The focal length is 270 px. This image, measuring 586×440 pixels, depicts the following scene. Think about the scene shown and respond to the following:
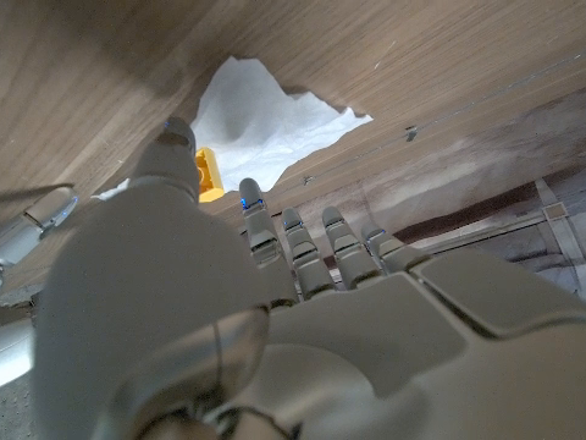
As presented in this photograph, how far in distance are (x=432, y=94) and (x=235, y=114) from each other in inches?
8.24

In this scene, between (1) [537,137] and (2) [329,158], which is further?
(1) [537,137]

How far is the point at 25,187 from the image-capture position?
0.571 ft

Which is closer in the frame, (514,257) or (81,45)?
(81,45)

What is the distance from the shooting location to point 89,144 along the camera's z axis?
15.4 cm

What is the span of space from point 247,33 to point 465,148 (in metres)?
0.606

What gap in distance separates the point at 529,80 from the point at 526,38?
6.08 inches

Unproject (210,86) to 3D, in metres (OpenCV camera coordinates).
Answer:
(-0.041, -0.061, 0.134)

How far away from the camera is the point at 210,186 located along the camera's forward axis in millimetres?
211

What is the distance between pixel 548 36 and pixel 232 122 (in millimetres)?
266

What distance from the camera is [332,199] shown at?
0.746m

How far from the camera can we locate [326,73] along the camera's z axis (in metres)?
0.173

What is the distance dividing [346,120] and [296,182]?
0.227 meters

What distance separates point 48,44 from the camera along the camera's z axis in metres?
0.091

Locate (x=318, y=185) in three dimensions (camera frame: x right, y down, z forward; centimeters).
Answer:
(5.0, -6.6, 57.1)

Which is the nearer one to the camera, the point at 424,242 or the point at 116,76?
the point at 116,76

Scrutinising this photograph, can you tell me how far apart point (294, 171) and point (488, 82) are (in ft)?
0.759

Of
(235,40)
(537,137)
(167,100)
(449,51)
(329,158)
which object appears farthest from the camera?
(537,137)

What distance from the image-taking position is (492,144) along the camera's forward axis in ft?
1.862

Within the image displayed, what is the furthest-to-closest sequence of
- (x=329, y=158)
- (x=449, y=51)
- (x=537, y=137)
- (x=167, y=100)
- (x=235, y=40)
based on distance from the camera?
(x=537, y=137) > (x=329, y=158) > (x=449, y=51) > (x=167, y=100) > (x=235, y=40)

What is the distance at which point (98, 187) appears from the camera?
215 millimetres

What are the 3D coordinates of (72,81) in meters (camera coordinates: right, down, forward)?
(-0.092, -0.053, 0.109)

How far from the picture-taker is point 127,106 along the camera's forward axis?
5.33 inches
